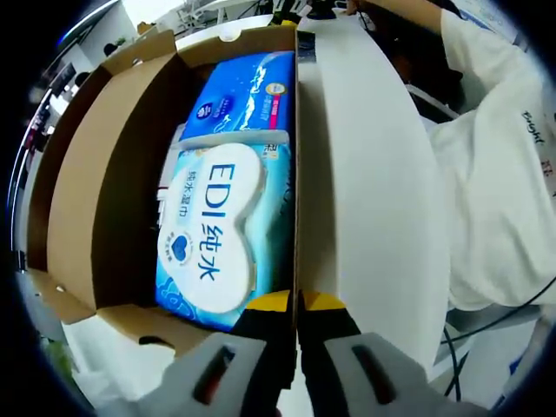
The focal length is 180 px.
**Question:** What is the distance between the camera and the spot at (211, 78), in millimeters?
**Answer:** 150

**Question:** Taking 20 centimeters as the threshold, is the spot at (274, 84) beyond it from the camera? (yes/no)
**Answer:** no

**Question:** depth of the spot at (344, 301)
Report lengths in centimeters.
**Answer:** 14.8

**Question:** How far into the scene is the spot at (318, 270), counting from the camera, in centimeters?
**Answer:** 15.6

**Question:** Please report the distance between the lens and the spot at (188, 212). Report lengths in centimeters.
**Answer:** 11.1

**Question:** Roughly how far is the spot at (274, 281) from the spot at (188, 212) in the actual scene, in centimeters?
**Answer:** 7.2

